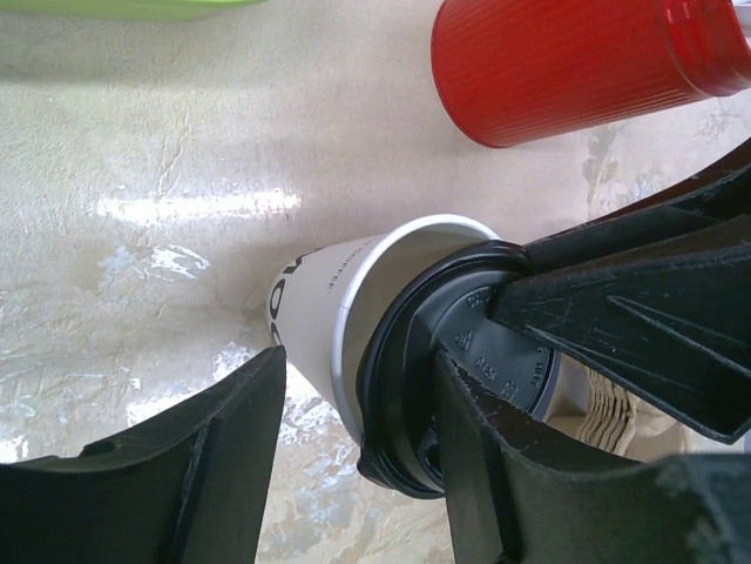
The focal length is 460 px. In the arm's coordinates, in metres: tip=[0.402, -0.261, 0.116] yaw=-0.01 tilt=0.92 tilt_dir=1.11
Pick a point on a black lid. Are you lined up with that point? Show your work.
Black lid: pixel (439, 311)
Spot straight below the gripper: (357, 361)
Offset right in the picture ~ 0.023 m
Offset up in the picture ~ 0.016 m
Picture right, in the arm's axes = (cos(yaw), sin(yaw)) = (cos(-0.01), sin(-0.01)) = (1.000, -0.010)
Picture up, in the arm's axes = (-sin(yaw), cos(yaw)) = (0.010, 1.000)
Move = offset right * picture right + offset up * picture up = 0.023 * (1.000, -0.010) + 0.016 * (0.010, 1.000) = (0.023, 0.016) m
New position = tip + move = (0.402, -0.261) + (0.023, 0.016) = (0.425, -0.245) m
Distance to move = sqrt(0.023**2 + 0.016**2) = 0.028 m
Lined up (within 0.02 m)? 0.028 >= 0.02, so no
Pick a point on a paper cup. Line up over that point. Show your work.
Paper cup: pixel (330, 299)
Spot straight below the gripper: (357, 361)
Offset right in the picture ~ -0.009 m
Offset up in the picture ~ 0.021 m
Picture right, in the arm's axes = (cos(yaw), sin(yaw)) = (cos(-0.01), sin(-0.01)) = (1.000, -0.010)
Picture up, in the arm's axes = (-sin(yaw), cos(yaw)) = (0.010, 1.000)
Move = offset right * picture right + offset up * picture up = -0.009 * (1.000, -0.010) + 0.021 * (0.010, 1.000) = (-0.009, 0.021) m
New position = tip + move = (0.402, -0.261) + (-0.009, 0.021) = (0.393, -0.240) m
Distance to move = sqrt((-0.009)**2 + 0.021**2) = 0.023 m
Lined up before moving (within 0.02 m)? 0.023 >= 0.02, so no
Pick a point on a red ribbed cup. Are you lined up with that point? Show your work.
Red ribbed cup: pixel (528, 69)
Spot straight below the gripper: (357, 361)
Offset right in the picture ~ 0.113 m
Offset up in the picture ~ 0.130 m
Picture right, in the arm's axes = (cos(yaw), sin(yaw)) = (cos(-0.01), sin(-0.01)) = (1.000, -0.010)
Picture up, in the arm's axes = (-sin(yaw), cos(yaw)) = (0.010, 1.000)
Move = offset right * picture right + offset up * picture up = 0.113 * (1.000, -0.010) + 0.130 * (0.010, 1.000) = (0.114, 0.129) m
New position = tip + move = (0.402, -0.261) + (0.114, 0.129) = (0.516, -0.132) m
Distance to move = sqrt(0.114**2 + 0.129**2) = 0.172 m
Lined up (within 0.02 m)? 0.172 >= 0.02, so no
